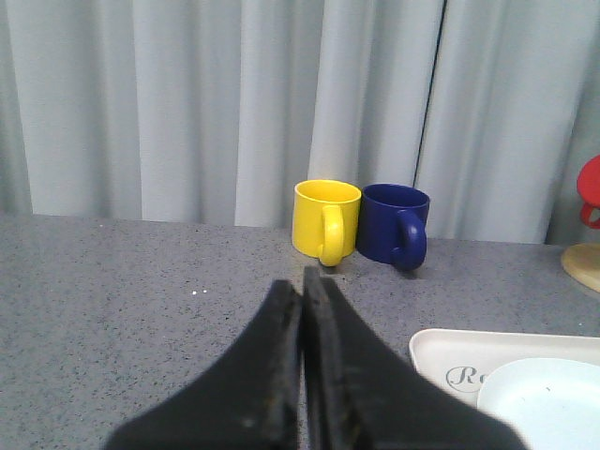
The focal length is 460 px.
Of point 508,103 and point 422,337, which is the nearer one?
point 422,337

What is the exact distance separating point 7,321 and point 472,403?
430mm

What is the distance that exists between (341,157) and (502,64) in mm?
242

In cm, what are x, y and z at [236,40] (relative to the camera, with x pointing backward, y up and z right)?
(-61.2, 21.7, -8.5)

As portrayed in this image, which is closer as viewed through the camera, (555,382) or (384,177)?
(555,382)

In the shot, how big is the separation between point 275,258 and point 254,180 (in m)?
0.128

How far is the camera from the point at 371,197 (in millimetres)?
642

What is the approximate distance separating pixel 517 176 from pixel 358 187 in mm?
223

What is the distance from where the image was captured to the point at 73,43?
0.607 metres

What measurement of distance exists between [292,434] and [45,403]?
0.361 metres

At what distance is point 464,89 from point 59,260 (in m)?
0.554

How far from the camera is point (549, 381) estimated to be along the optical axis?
1.306ft

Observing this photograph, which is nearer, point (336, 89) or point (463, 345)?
point (463, 345)

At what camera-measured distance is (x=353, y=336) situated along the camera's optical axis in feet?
0.285

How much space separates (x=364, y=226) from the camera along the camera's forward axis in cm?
60.8

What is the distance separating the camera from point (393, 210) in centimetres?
57.1

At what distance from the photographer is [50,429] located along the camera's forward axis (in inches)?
13.10

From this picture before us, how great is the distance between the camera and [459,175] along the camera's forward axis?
66.4 centimetres

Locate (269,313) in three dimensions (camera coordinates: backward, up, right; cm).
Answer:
(-10.0, -2.4, -0.7)

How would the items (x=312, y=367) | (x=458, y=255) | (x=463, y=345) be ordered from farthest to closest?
(x=458, y=255), (x=463, y=345), (x=312, y=367)

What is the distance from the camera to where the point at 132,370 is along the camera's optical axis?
0.392m

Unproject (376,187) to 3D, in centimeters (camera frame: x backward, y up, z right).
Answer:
(-64.8, 2.3, 10.7)

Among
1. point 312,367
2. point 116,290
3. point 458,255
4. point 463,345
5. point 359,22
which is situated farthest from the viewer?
point 458,255
